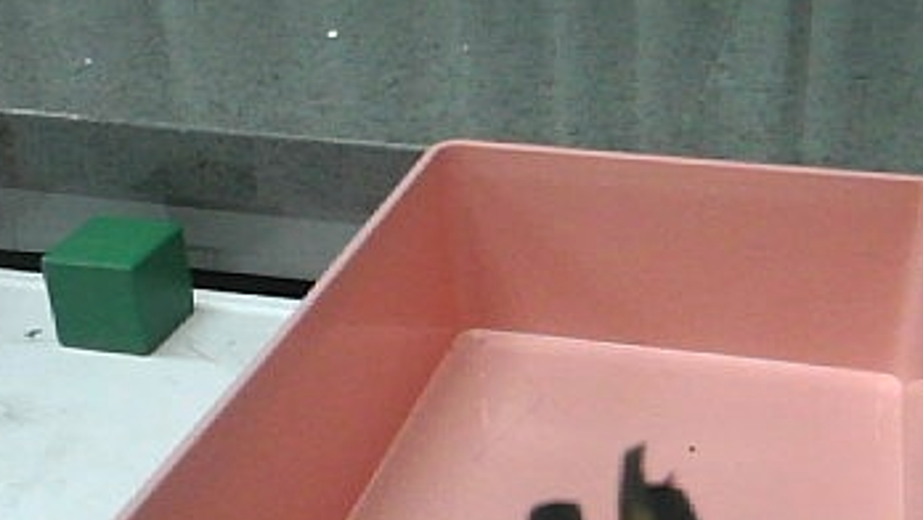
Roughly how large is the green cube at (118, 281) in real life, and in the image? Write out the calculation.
True size ≈ 6.7 cm
Edges: (118, 218), (118, 351)
Size in pixels = 351 - 218 = 133 px
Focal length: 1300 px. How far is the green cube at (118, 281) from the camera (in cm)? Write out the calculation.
Distance = focal length · true size / size in pixels = 1300 · 6.7 / 133 = 65.5 cm
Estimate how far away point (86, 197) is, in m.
0.689
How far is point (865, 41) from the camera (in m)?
0.787
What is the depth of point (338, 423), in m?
0.506
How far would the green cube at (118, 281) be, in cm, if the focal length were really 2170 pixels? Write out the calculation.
Distance = focal length · true size / size in pixels = 2170 · 6.7 / 133 = 109.3 cm
